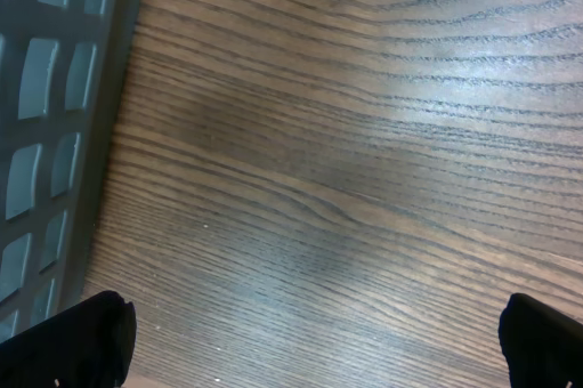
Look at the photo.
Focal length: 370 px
To reach the grey plastic lattice basket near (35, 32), how far do I go left or right, up or down, forward or back in centimetres?
To land the fingertips on the grey plastic lattice basket, translate the gripper 7.8 centimetres to the left, 6.5 centimetres up and 4.5 centimetres forward.
